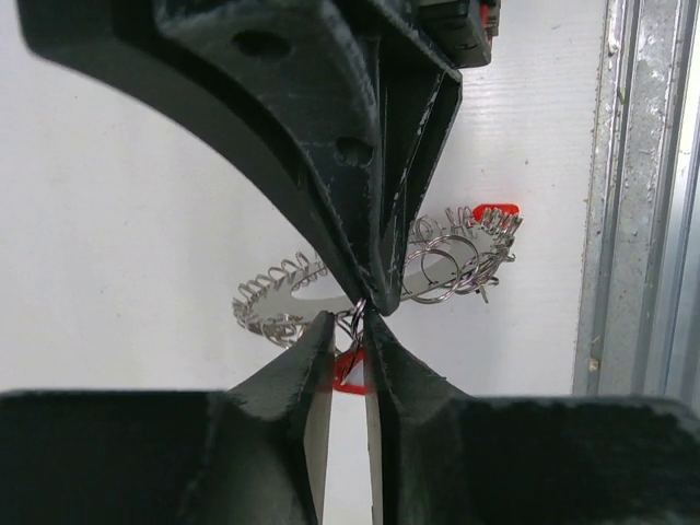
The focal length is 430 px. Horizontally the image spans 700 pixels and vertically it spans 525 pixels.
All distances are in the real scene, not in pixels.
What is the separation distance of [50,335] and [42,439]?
0.49 metres

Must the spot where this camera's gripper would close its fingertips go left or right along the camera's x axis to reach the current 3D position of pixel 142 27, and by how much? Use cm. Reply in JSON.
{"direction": "left", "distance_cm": 3.1}

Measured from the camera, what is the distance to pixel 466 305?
0.32 metres

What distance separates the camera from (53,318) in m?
0.42

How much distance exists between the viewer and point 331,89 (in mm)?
69

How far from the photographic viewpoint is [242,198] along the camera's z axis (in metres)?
0.34

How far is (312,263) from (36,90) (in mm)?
287

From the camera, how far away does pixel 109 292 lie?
401 mm

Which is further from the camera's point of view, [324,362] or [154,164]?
[154,164]

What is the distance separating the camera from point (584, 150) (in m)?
0.28

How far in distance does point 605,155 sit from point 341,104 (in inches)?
10.69

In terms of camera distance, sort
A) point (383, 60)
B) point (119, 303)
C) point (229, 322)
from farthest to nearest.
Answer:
point (119, 303), point (229, 322), point (383, 60)

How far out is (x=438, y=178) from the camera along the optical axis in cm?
30.6

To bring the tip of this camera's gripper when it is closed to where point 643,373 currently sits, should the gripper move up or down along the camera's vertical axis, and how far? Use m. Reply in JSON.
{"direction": "down", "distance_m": 0.060}

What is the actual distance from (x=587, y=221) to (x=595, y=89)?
8.5 centimetres

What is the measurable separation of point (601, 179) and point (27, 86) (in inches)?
18.33

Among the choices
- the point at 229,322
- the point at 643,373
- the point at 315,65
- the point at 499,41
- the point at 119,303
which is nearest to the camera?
the point at 315,65

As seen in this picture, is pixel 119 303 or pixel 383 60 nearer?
pixel 383 60

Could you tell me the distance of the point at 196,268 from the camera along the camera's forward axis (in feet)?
1.22

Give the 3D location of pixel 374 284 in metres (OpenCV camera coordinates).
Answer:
(0.008, 0.006, 0.135)

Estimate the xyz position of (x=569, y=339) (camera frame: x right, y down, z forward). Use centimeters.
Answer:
(16.0, 5.3, 31.1)

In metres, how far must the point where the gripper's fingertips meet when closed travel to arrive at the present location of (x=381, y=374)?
0.06

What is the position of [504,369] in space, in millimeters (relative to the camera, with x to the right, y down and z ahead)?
(118, 79, 328)

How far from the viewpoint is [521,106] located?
283 mm

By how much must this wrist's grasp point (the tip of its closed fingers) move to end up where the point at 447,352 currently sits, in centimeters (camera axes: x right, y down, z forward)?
(7.6, 4.9, 18.6)

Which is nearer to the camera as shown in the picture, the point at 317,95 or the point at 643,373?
the point at 317,95

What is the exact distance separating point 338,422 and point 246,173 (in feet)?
1.03
